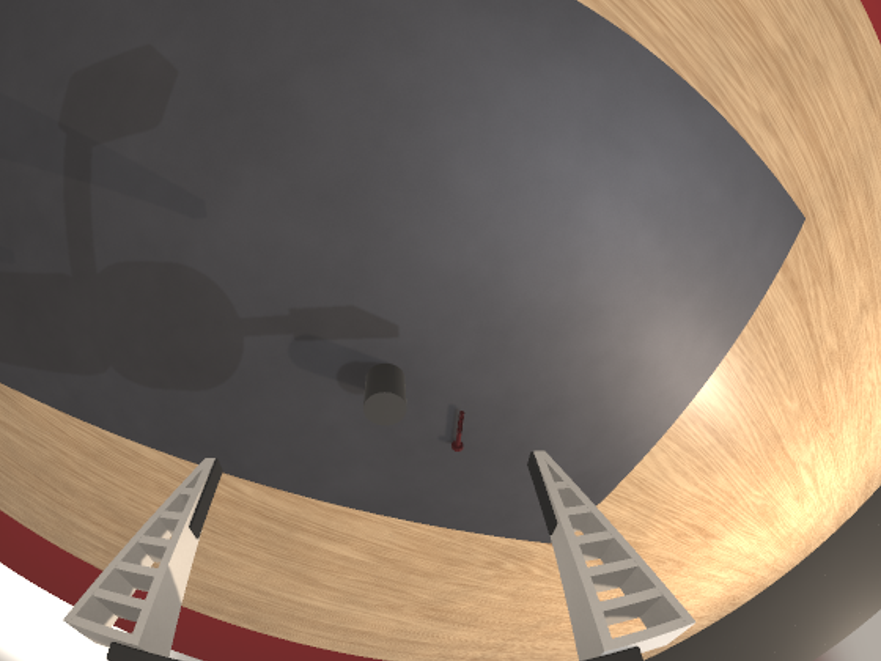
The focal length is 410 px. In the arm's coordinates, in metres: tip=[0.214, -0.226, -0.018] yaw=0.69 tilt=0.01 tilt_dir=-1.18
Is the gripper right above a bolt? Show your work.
Bolt: at (458, 443)
Where the gripper would land: (376, 342)
Gap right in the image ~ 0.044 m
Gap up in the image ~ -0.066 m
Image right, in the arm's axes = (cos(yaw), sin(yaw)) = (cos(0.69), sin(0.69)) = (0.771, 0.637)
Image up, in the arm's axes = (-sin(yaw), cos(yaw)) = (-0.637, 0.771)
Move = gap right * image right + gap up * image up = 0.044 * (0.771, 0.637) + (-0.066) * (-0.637, 0.771) = (0.076, -0.023) m
Goal = tip + move = (0.214, -0.226) + (0.076, -0.023) = (0.290, -0.249) m
Length of the move = sqrt(0.076**2 + (-0.023)**2) = 0.079 m
Lined up (within 0.02 m)? 0.079 >= 0.02, so no
